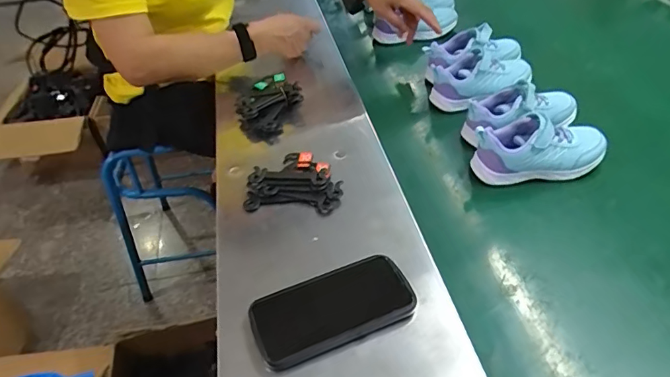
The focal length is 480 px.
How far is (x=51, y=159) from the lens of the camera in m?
1.758

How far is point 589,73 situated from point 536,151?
0.293 meters

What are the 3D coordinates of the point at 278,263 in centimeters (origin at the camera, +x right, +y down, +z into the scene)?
(-6.3, 8.4, 53.5)

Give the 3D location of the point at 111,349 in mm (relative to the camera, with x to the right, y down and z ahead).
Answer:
(-475, 343, 1022)

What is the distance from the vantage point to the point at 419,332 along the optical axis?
18.51 inches

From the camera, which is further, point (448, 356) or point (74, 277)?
point (74, 277)

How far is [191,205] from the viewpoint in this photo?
1600mm

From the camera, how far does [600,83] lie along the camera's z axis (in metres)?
0.786

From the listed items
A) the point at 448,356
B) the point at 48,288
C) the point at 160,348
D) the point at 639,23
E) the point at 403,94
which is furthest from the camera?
the point at 48,288

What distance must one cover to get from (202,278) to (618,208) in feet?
3.623

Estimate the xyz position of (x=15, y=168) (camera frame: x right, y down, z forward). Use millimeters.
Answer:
(-1237, -76, 1859)

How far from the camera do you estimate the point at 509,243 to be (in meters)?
0.587

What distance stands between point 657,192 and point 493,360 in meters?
0.330

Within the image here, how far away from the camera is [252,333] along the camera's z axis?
0.476 meters

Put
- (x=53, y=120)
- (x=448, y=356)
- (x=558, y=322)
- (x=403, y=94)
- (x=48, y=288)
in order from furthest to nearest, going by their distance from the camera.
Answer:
1. (x=53, y=120)
2. (x=48, y=288)
3. (x=403, y=94)
4. (x=558, y=322)
5. (x=448, y=356)

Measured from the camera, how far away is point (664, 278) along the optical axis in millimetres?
526

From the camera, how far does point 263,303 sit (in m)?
0.496

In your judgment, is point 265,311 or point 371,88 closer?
point 265,311

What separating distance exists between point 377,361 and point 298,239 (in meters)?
0.176

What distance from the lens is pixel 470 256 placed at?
0.582 metres

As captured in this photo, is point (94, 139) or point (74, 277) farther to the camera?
point (94, 139)

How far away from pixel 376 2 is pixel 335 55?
5.51 inches

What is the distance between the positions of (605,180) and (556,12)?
80.0 centimetres
